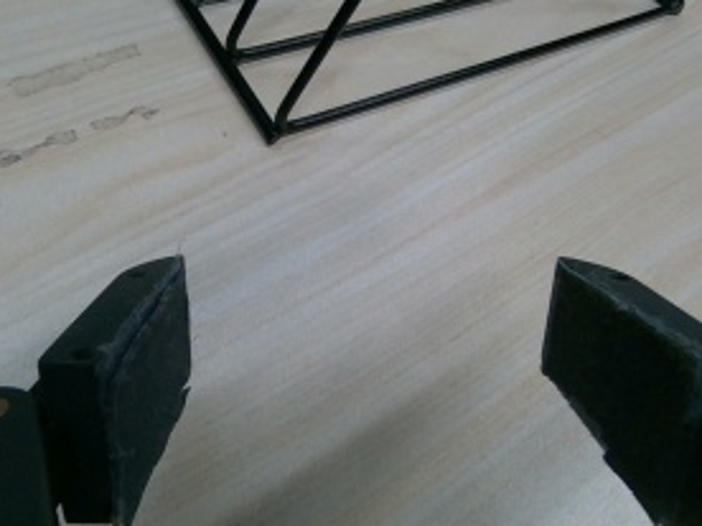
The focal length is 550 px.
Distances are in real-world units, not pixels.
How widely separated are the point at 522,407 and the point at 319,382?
51 millimetres

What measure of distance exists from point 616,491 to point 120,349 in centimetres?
11.9

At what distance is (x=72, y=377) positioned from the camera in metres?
0.06

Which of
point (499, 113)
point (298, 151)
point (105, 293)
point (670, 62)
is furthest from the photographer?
point (670, 62)

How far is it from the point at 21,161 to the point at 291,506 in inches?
4.45

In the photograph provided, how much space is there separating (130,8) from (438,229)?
12.6 cm

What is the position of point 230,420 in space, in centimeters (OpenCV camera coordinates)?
(-2.7, 3.5, 12.3)

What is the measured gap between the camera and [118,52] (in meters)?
0.17

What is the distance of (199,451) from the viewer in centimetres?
11.8

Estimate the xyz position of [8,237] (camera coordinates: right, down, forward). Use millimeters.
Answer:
(-85, -6, 132)

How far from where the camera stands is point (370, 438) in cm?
12.7

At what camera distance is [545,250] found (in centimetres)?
16.4

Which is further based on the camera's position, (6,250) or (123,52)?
(123,52)

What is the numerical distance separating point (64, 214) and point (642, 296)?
0.428 ft

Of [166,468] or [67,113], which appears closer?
[166,468]

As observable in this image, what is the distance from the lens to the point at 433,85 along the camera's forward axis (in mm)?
188

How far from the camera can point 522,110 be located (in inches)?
7.54

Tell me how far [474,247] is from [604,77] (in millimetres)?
101

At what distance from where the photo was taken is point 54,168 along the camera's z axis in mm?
144

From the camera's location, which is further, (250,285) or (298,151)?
(298,151)

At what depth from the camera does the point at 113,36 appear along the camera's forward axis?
0.562ft

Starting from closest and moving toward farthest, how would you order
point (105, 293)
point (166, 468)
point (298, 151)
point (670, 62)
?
1. point (105, 293)
2. point (166, 468)
3. point (298, 151)
4. point (670, 62)

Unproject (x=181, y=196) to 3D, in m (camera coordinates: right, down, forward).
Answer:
(-0.046, -0.018, 0.148)
